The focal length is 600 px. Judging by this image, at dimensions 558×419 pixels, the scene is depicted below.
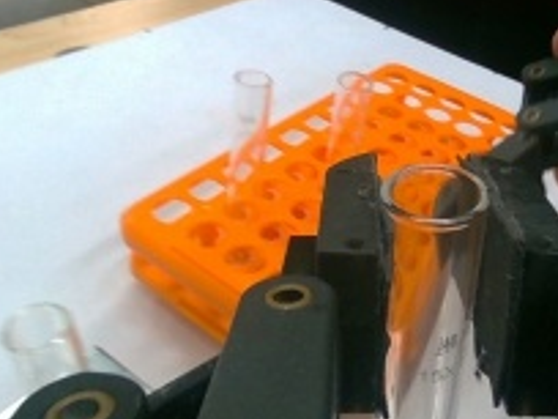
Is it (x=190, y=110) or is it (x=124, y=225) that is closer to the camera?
(x=124, y=225)

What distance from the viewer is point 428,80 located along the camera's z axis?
1.317 ft

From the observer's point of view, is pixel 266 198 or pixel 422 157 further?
pixel 422 157

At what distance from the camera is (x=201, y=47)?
513 mm

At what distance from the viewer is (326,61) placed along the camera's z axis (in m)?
0.516

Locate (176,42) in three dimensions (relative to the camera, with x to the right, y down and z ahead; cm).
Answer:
(-8.5, -14.2, 51.8)

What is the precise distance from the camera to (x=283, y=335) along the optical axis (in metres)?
0.067

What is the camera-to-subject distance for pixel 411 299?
8.4 centimetres

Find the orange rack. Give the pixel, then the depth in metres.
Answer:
(304,182), 0.305 metres

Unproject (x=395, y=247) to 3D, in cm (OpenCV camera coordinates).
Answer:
(1.6, 0.5, 8.2)

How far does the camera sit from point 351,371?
0.083 meters

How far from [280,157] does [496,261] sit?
24.5 centimetres

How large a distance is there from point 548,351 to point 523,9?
3.762ft

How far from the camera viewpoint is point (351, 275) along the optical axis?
79mm

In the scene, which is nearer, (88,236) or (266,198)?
(266,198)

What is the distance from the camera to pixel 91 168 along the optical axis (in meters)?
0.377

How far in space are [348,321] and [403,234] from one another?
1.4cm

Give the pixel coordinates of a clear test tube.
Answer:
(425, 321)

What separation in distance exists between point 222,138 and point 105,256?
12.8cm
